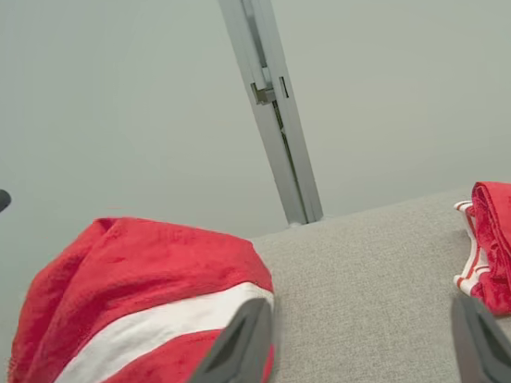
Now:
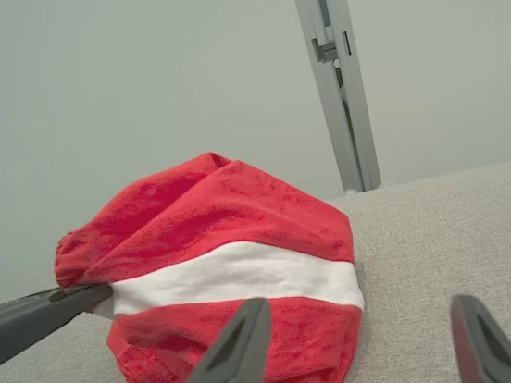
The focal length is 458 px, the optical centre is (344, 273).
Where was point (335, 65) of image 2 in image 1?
[274, 107]
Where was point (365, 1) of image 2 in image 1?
[299, 49]
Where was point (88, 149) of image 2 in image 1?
[30, 189]
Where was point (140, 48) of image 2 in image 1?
[83, 92]
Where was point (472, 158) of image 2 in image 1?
[406, 191]
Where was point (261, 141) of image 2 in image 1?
[205, 178]
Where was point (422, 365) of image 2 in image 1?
[344, 379]
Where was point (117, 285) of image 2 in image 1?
moved
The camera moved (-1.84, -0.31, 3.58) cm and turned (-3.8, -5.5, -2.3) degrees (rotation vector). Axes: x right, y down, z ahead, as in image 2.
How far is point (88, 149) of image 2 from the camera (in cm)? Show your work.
In image 1: (30, 189)
Lens distortion: too large to triangulate
Estimated depth ≈ 83.7 cm
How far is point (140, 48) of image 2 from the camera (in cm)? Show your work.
In image 1: (83, 92)
Lens distortion: small
Without the rotation = (83, 92) rotated by (3.8, 5.5, 2.3) degrees = (140, 56)
Disparity in y = 56 - 48 = 8 px, too small to triangulate
Estimated depth ≈ 74.2 cm
